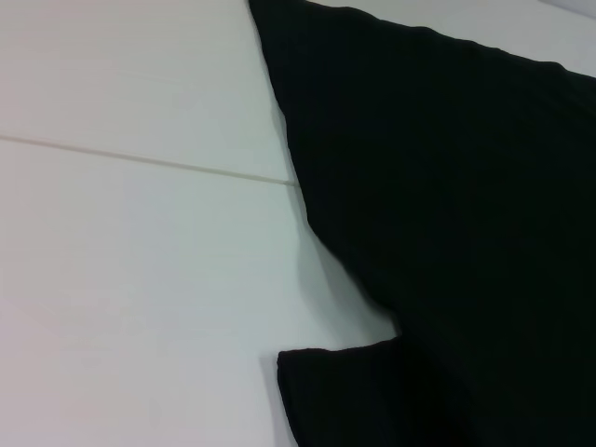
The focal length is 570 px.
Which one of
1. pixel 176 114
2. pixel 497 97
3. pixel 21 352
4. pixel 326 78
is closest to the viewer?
pixel 21 352

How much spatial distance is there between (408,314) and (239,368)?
8.7 centimetres

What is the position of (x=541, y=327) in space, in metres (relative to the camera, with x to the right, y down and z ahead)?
(0.127, 0.051, 0.291)

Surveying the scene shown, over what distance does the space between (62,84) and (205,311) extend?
17.3 cm

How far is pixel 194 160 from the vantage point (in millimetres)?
311

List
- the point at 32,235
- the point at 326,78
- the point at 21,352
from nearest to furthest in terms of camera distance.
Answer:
the point at 21,352, the point at 32,235, the point at 326,78

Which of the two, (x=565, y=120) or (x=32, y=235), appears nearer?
(x=32, y=235)

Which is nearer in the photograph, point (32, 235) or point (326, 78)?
point (32, 235)

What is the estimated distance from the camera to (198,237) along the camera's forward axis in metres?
0.268

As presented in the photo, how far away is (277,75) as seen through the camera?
0.412 meters

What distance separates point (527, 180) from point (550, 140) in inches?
3.49

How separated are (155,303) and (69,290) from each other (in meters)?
0.033

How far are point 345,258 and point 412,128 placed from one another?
16.0 centimetres

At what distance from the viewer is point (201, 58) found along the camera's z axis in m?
0.401

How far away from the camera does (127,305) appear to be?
0.743 feet

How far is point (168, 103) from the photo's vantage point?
344 mm

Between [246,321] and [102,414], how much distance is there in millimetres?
69

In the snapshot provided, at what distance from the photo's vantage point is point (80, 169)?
27.6 cm

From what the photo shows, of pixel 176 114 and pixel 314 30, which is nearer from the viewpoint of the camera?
pixel 176 114

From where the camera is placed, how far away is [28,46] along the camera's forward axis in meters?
0.342

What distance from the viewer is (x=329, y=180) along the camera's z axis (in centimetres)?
33.3

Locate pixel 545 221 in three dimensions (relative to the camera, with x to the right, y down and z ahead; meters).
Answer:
(0.165, -0.004, 0.373)

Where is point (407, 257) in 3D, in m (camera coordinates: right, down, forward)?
(0.061, 0.016, 0.299)
